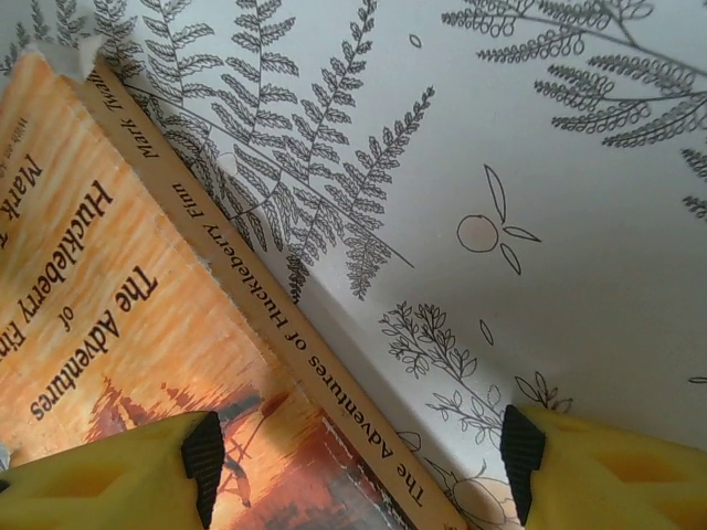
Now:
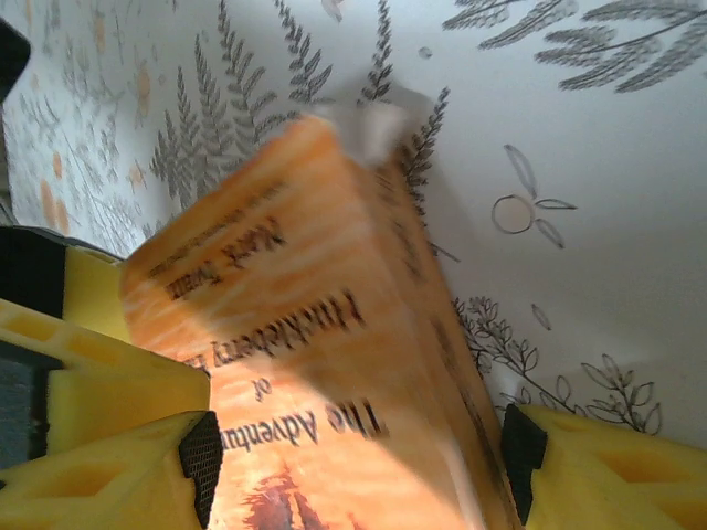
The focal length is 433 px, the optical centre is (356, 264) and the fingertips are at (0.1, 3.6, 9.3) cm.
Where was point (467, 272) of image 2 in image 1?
[422, 280]
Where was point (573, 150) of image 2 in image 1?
[549, 187]
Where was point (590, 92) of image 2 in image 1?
[579, 136]
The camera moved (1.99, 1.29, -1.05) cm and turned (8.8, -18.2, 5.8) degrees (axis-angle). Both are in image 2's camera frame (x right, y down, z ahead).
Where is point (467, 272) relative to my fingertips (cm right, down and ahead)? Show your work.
In image 1: (422, 280)
Lens distortion: small
With the camera's turn undone = (422, 280) rotated by (-8.8, 18.2, -5.8) degrees = (583, 338)
Disparity in x = 583 − 467 = 116 px
Pixels from centre = 583 − 356 = 227 px
Depth = (focal length × move right − pixels from centre × move ahead) / disparity = (433 × 1.99 − 227 × (-1.05)) / 116 = (861.67 − (-238.35)) / 116 = 1100.02 / 116 = 9.5 cm
Right of the camera = (x − centre x) × depth / focal length = (467 − 356) × 9.5 / 433 = 2.4 cm
Down from the camera = (y − centre y) × depth / focal length = (272 − 264) × 9.5 / 433 = 0.2 cm
Offset = (right, down, depth) − fingertips = (2.4, 0.2, 9.5) − (0.1, 3.6, 9.3) = (2.3, -3.4, 0.2) cm
Between the fingers? no
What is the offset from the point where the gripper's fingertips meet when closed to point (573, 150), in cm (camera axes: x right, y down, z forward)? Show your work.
In image 1: (549, 187)
Lens distortion: small
With the camera's turn undone = (549, 187) rotated by (-8.8, 18.2, -5.8) degrees = (733, 214)
Disparity in x = 733 − 573 = 160 px
Pixels from centre = 733 − 356 = 377 px
Depth = (focal length × move right − pixels from centre × move ahead) / disparity = (433 × 1.99 − 377 × (-1.05)) / 160 = (861.67 − (-395.85)) / 160 = 1257.52 / 160 = 7.9 cm
Right of the camera = (x − centre x) × depth / focal length = (573 − 356) × 7.9 / 433 = 4.0 cm
Down from the camera = (y − centre y) × depth / focal length = (150 − 264) × 7.9 / 433 = -2.1 cm
Offset = (right, down, depth) − fingertips = (4.0, -2.1, 7.9) − (0.1, 3.6, 9.3) = (3.9, -5.7, -1.4) cm
Between the fingers? no
